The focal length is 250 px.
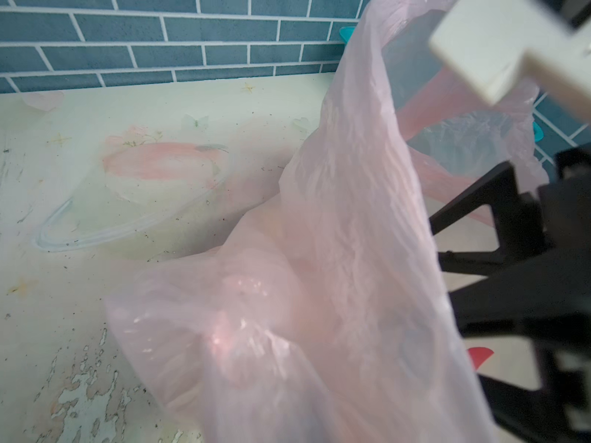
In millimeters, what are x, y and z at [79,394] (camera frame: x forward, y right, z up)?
(237, -210, -158)

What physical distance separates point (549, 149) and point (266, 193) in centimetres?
60.5

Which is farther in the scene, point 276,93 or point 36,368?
point 276,93

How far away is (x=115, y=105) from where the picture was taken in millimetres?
444

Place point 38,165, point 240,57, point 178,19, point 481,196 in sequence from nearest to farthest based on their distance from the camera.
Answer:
1. point 481,196
2. point 38,165
3. point 178,19
4. point 240,57

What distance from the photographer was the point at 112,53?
1.526 ft

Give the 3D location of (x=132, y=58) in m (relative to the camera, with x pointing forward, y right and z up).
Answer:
(0.481, -0.296, 0.275)

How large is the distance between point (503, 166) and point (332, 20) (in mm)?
611

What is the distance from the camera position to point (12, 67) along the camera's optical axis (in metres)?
0.421

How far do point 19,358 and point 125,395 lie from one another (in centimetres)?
11.0

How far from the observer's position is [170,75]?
0.525 m

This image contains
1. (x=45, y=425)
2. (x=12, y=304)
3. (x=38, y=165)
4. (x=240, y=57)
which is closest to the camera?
(x=45, y=425)

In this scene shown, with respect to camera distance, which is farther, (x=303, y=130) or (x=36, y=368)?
(x=303, y=130)

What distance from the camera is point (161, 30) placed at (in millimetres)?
471

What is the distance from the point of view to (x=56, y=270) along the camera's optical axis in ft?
0.959

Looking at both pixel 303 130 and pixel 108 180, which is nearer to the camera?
pixel 108 180

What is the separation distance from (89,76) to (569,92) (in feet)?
2.081

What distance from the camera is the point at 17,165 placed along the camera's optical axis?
35.3 centimetres

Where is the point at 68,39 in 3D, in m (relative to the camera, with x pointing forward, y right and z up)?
(0.428, -0.361, 0.270)

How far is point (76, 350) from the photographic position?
0.837 feet

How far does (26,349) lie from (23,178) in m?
0.216

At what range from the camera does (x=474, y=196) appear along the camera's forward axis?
5.05 inches

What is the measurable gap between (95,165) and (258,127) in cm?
25.8
